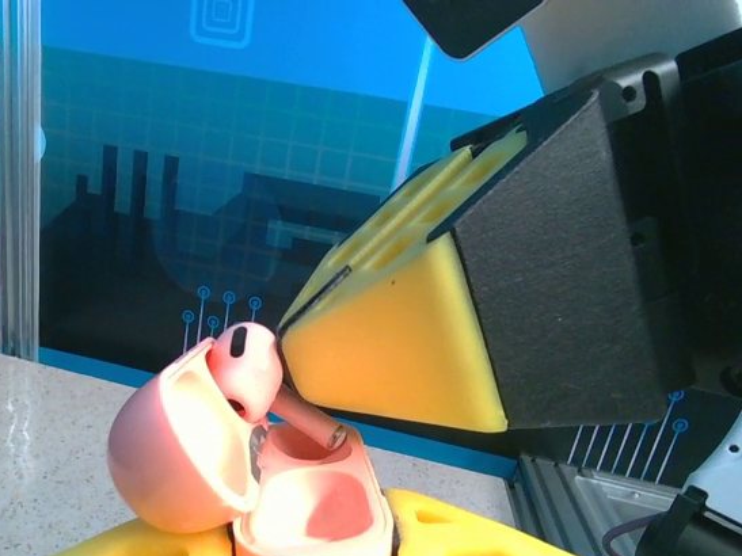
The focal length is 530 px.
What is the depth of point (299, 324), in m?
0.100
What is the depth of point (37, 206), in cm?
72.7
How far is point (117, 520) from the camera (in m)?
0.462
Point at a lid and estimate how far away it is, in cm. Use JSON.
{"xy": [181, 457], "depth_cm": 6.0}
